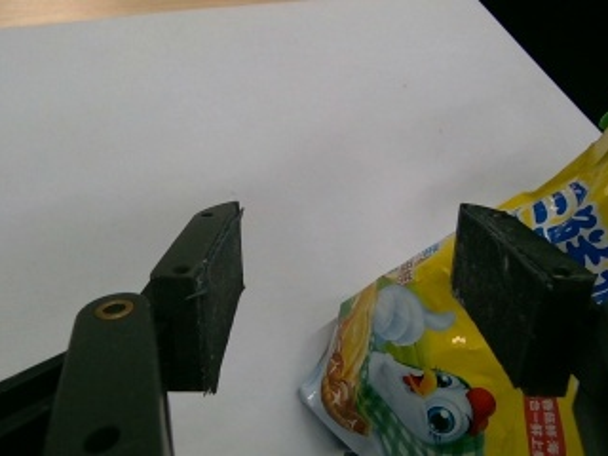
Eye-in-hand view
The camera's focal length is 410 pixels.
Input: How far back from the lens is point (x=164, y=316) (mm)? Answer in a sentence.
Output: The camera is separated from point (x=164, y=316) by 74 mm.
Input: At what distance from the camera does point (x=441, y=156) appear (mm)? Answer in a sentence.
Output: The photo places point (x=441, y=156) at a depth of 374 mm.
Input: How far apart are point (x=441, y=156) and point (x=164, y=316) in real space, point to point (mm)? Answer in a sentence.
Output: The direct distance between point (x=441, y=156) and point (x=164, y=316) works out to 346 mm.
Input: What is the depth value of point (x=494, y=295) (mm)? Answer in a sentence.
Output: The distance between the lens and point (x=494, y=295) is 87 mm.
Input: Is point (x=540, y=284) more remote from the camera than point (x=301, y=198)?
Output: no
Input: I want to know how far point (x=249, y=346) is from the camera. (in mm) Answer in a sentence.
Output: In this image, the depth of point (x=249, y=346) is roughly 223 mm.
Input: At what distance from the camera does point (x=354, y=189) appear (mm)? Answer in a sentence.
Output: The z-distance from the camera to point (x=354, y=189) is 311 mm.
